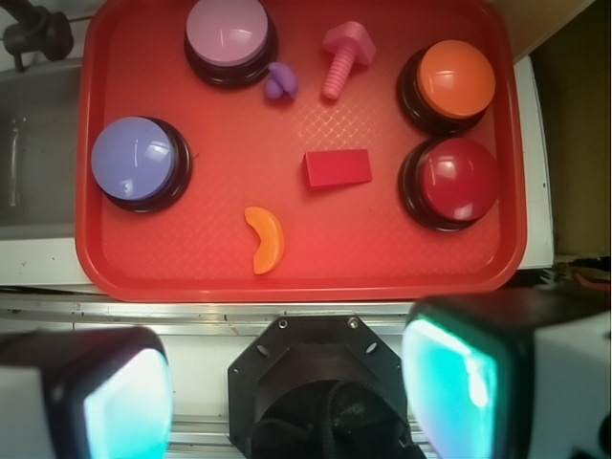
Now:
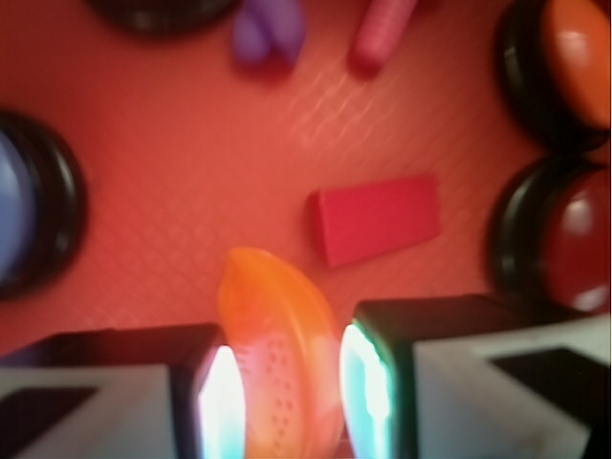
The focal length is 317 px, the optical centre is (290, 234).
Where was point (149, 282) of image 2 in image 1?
[221, 205]
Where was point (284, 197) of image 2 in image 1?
[290, 162]
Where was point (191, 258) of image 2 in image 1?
[243, 192]
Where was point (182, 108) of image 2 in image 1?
[240, 121]
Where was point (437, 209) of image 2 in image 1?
[367, 166]
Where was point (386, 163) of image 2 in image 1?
[341, 145]
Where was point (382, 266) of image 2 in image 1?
[341, 196]
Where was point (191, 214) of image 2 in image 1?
[244, 171]
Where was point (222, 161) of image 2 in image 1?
[259, 145]
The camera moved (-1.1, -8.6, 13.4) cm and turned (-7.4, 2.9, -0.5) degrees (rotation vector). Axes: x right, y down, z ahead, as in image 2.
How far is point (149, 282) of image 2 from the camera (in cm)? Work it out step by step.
Same point in image 1: (221, 205)
Lens distortion: small
Without the rotation = (221, 205) rotated by (7.4, -2.9, 0.5) degrees = (203, 162)
Parallax in y = 162 - 282 = -120 px
Pixels from centre = 162 - 234 = -72 px
Depth = (focal length × move down - pixels from centre × move ahead) / parallax = (317 × (-8.6) - (-72) × 13.4) / (-120) = (-2726.2 - (-964.8)) / (-120) = -1761.4 / (-120) = 14.7 cm
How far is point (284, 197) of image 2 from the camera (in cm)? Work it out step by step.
Same point in image 1: (290, 162)
Lens distortion: small
Without the rotation = (290, 162) rotated by (7.4, -2.9, 0.5) degrees = (274, 117)
Parallax in y = 117 - 197 = -80 px
Pixels from centre = 117 - 234 = -117 px
Depth = (focal length × move down - pixels from centre × move ahead) / parallax = (317 × (-8.6) - (-117) × 13.4) / (-80) = (-2726.2 - (-1567.8)) / (-80) = -1158.4 / (-80) = 14.5 cm
